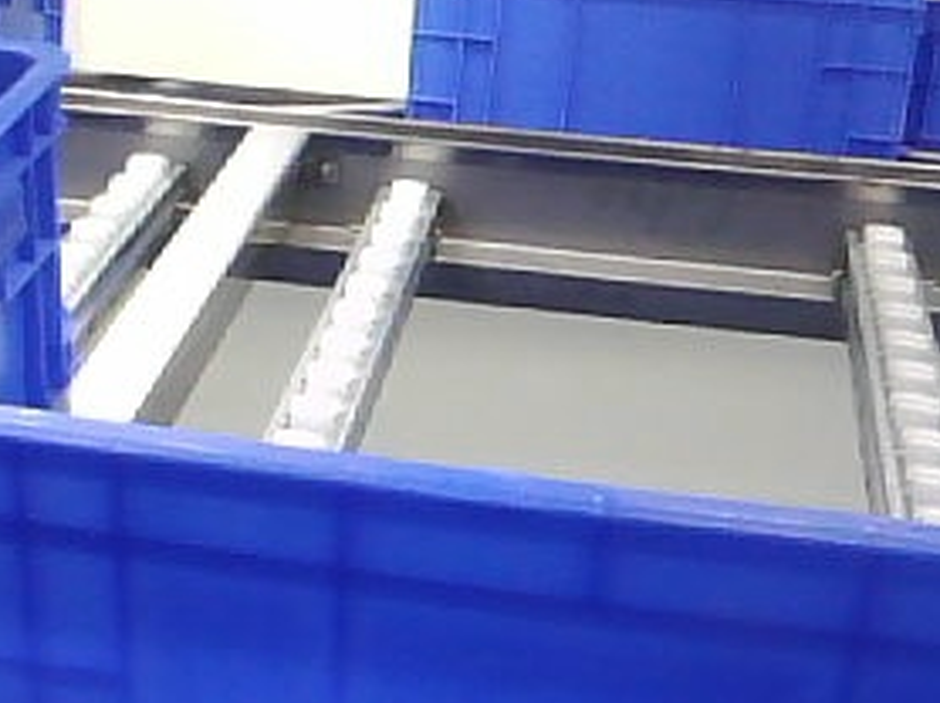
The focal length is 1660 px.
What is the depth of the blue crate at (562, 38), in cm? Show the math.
Physical size ≈ 42.6 cm
Edges: (413, 29), (912, 64)
Size in the image = √((912 - 413)² + (64 - 29)²) = 500 px
Distance = focal length × physical size / size in the image = 1660 × 42.6 / 500 = 141.4 cm
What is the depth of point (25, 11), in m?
1.758
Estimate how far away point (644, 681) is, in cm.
46.0
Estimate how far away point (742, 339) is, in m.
1.070
